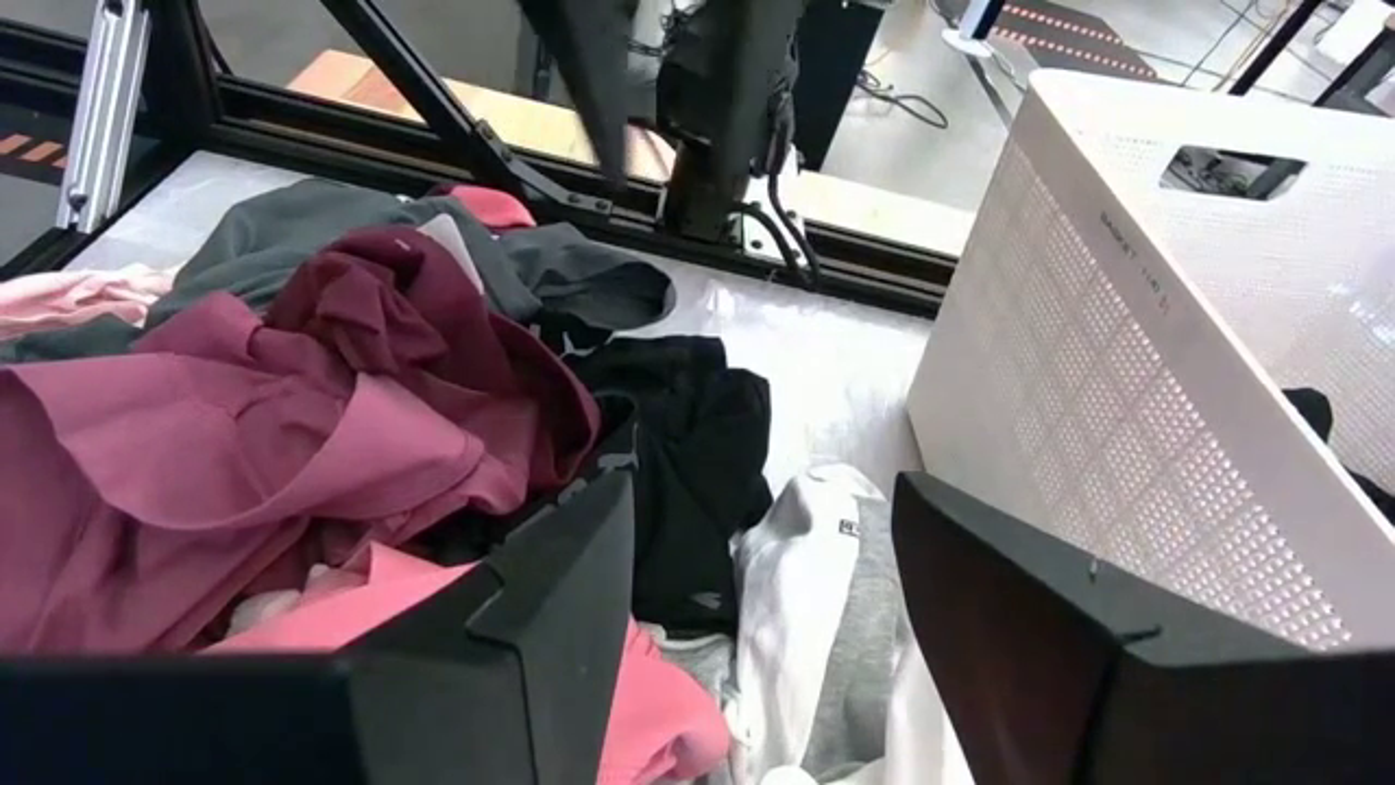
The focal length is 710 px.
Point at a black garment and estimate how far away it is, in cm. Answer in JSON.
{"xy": [705, 402], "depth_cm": 38.2}
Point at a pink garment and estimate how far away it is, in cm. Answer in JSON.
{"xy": [46, 297], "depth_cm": 30.3}
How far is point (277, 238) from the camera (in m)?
0.374
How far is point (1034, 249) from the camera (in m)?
0.321
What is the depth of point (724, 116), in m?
0.443
